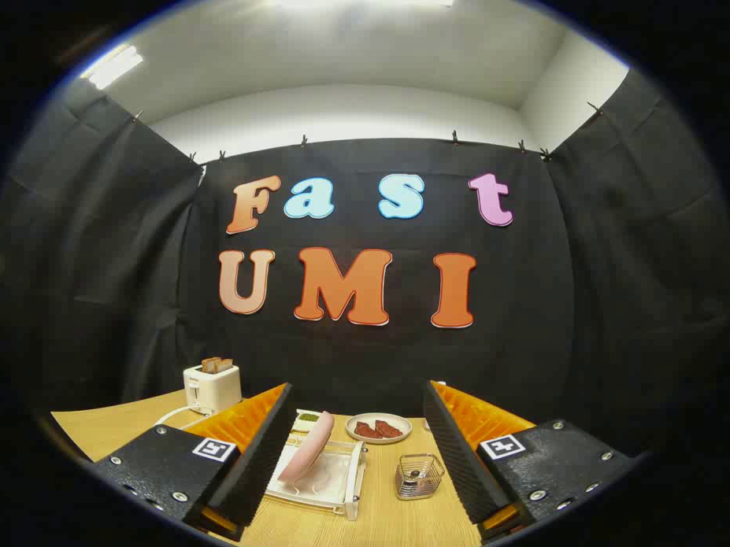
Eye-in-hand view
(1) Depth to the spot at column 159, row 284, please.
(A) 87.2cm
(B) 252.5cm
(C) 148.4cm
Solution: (A)
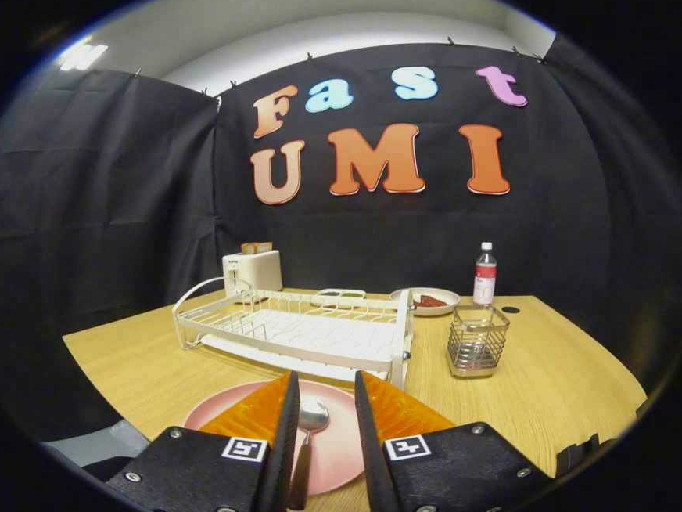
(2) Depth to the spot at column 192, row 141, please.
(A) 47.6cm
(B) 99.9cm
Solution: (B)
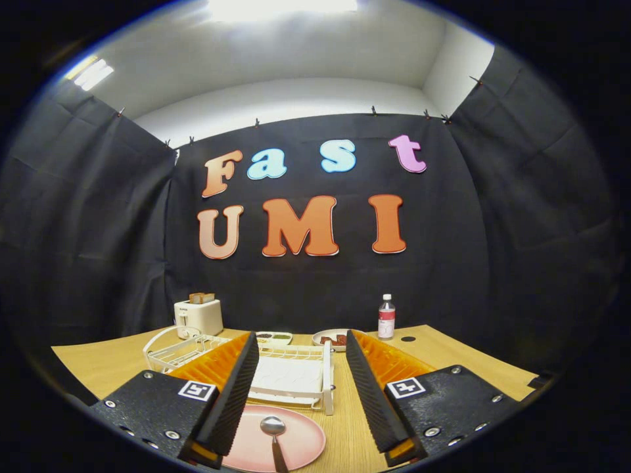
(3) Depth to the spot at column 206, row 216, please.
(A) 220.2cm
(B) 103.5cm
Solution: (B)
